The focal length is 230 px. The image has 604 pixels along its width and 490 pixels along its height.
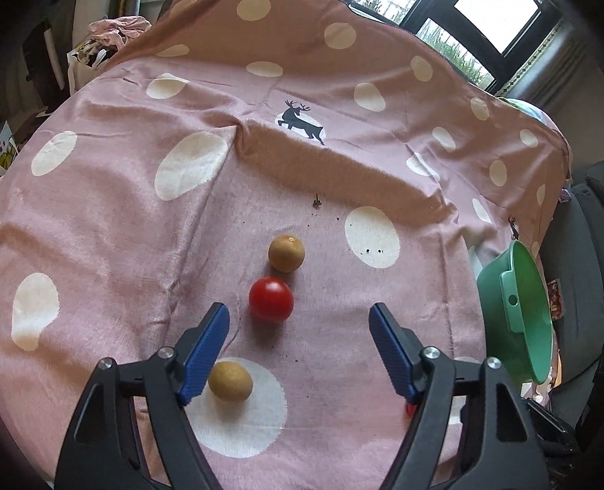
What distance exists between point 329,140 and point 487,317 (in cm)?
28.6

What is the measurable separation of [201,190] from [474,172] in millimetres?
574

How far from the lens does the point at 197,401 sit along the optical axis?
0.359 ft

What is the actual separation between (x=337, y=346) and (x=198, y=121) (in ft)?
0.80

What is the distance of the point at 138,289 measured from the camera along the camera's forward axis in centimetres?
11.2

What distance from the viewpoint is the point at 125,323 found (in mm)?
102

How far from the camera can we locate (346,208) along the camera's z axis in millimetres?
231

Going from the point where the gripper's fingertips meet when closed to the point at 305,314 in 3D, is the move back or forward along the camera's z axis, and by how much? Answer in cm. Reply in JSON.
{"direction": "forward", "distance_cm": 3.5}

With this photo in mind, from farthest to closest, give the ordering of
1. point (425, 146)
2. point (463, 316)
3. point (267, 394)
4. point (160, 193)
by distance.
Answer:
1. point (425, 146)
2. point (463, 316)
3. point (160, 193)
4. point (267, 394)

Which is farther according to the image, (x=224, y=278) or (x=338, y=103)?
(x=338, y=103)

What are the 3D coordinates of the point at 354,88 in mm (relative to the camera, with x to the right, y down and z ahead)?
(94, -289, 344)

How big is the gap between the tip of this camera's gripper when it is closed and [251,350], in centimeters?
4.9

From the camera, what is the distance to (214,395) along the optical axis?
11.6 centimetres

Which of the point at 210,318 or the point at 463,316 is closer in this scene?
the point at 210,318

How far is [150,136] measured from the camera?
0.18 m

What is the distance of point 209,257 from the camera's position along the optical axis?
153 millimetres

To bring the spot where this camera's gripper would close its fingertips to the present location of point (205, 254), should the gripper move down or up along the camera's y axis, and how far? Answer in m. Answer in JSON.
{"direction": "up", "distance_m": 0.029}

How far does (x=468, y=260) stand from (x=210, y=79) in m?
0.43

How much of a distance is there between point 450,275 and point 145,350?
0.913 ft

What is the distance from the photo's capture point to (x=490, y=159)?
16.47 inches

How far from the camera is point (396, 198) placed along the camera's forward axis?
0.24 meters

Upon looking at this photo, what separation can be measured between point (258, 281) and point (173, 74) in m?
0.34

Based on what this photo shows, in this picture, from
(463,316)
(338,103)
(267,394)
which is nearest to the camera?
(267,394)

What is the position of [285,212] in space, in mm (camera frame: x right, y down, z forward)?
(-15, -30, 202)

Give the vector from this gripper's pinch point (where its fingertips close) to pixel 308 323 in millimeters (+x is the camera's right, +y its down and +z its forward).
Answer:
(5, 21, 33)

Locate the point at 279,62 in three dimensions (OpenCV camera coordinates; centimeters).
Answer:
(-4.5, -35.7, 34.3)

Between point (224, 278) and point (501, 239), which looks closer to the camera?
point (224, 278)
